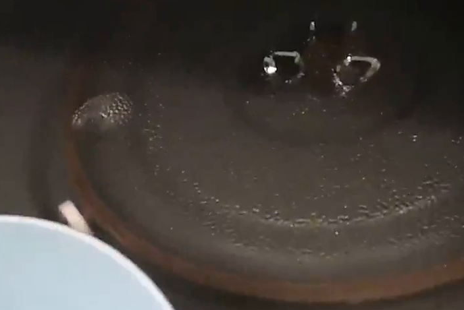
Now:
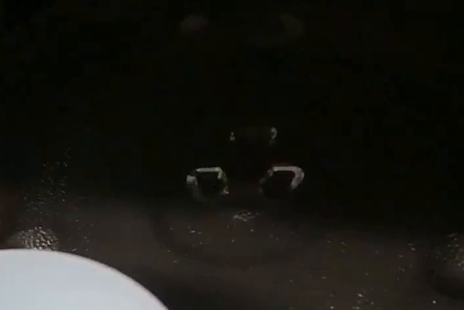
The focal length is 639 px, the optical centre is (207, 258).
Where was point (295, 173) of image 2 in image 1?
[371, 63]
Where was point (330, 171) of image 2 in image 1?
[406, 66]
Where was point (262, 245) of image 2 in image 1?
[333, 126]
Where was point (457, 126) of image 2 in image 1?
out of view
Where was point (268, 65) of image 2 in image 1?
out of view
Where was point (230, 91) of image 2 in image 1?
out of view
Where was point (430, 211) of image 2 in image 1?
out of view
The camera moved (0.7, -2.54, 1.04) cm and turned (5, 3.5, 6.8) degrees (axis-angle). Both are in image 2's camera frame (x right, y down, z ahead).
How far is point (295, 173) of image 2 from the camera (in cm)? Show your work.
Match in image 1: (371, 63)
Lens distortion: small
With the camera's turn undone = (371, 63) rotated by (-5, -3.5, -6.8) degrees = (307, 109)
Parallax in y = 109 - 173 = -64 px
Pixels from centre = 109 - 258 = -149 px
Depth = (focal length * move down - pixels from centre * move ahead) / parallax = (639 * (-2.54) - (-149) * 1.04) / (-64) = (-1623.06 - (-154.96)) / (-64) = -1468.1 / (-64) = 22.9 cm
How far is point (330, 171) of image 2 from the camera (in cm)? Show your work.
Match in image 1: (406, 66)
Lens distortion: small
With the camera's turn undone = (406, 66) rotated by (-5, -3.5, -6.8) degrees = (340, 109)
Parallax in y = 109 - 171 = -62 px
Pixels from centre = 109 - 258 = -149 px
Depth = (focal length * move down - pixels from centre * move ahead) / parallax = (639 * (-2.54) - (-149) * 1.04) / (-62) = (-1623.06 - (-154.96)) / (-62) = -1468.1 / (-62) = 23.7 cm
